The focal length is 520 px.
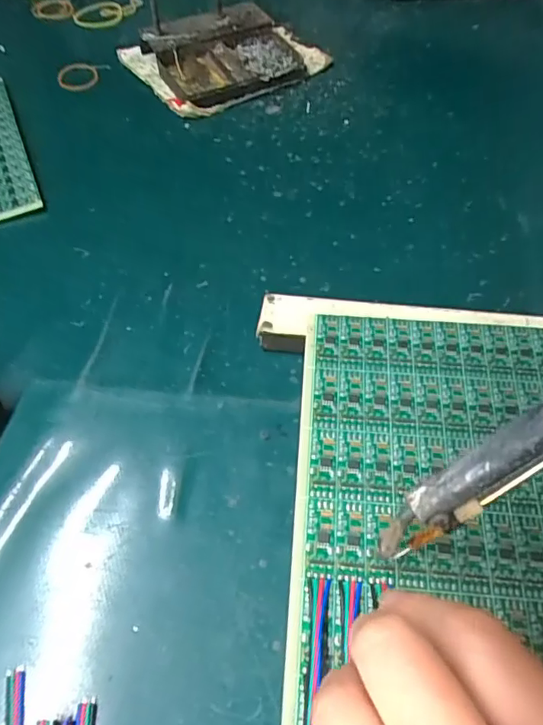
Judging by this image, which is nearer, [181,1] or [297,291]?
[297,291]

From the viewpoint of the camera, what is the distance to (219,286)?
1.042ft

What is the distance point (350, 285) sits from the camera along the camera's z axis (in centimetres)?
32.2

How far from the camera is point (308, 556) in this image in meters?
0.209

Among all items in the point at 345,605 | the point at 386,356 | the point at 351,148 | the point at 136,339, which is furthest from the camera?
the point at 351,148

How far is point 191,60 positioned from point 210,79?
2.4cm

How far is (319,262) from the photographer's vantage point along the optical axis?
1.079 feet

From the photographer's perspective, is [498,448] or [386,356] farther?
[386,356]

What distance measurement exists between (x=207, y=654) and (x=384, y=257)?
242mm

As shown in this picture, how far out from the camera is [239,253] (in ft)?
1.092

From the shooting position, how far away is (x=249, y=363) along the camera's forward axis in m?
0.288

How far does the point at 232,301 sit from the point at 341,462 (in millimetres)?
126

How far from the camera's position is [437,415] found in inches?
9.53

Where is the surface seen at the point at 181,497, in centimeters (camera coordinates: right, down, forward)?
(-4.2, 6.3, 24.4)

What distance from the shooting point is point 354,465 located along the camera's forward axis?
229 mm

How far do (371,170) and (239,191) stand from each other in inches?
3.88

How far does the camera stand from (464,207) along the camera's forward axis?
359 mm

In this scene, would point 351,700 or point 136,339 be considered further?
point 136,339

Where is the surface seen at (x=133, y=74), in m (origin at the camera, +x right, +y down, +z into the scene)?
(-0.118, -0.245, 0.443)

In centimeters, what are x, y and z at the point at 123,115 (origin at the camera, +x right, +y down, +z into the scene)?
(-11.7, -19.6, 41.3)

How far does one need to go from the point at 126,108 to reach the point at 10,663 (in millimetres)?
385

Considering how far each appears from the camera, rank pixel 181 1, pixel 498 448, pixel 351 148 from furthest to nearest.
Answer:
pixel 181 1 → pixel 351 148 → pixel 498 448

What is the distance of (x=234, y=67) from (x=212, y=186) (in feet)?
0.458
